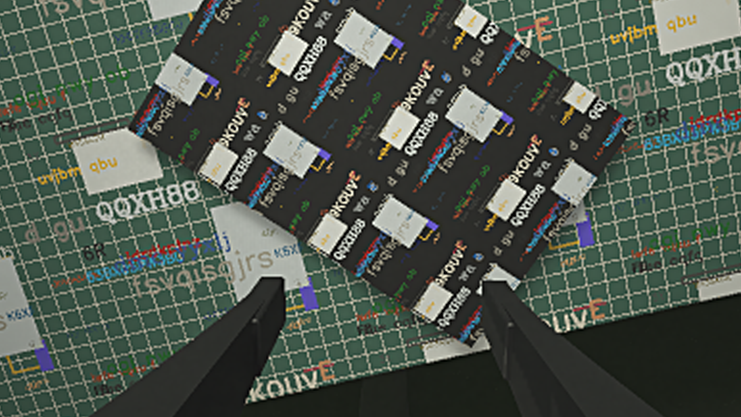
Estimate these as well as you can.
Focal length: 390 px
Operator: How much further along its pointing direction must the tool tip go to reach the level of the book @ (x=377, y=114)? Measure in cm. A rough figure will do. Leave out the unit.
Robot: 9
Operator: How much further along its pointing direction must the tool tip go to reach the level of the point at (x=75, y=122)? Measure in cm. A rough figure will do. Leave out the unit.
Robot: 10
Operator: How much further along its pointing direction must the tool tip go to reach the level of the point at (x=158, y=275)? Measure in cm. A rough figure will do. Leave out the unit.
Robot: 10
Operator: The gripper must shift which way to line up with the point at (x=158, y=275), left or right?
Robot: left
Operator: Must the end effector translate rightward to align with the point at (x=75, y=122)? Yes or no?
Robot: No.
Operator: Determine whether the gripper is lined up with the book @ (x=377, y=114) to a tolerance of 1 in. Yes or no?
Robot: No.
